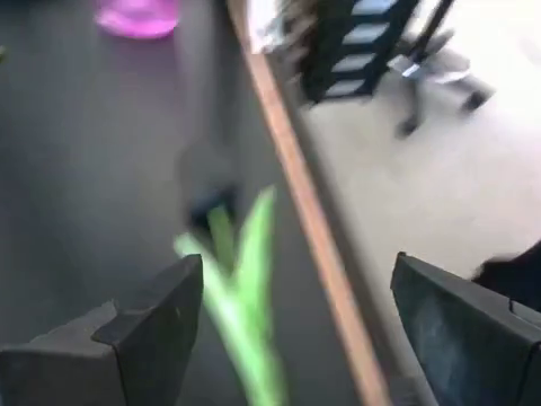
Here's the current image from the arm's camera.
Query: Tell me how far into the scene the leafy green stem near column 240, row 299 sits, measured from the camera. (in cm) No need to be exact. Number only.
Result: 21
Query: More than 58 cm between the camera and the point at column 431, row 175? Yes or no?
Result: yes
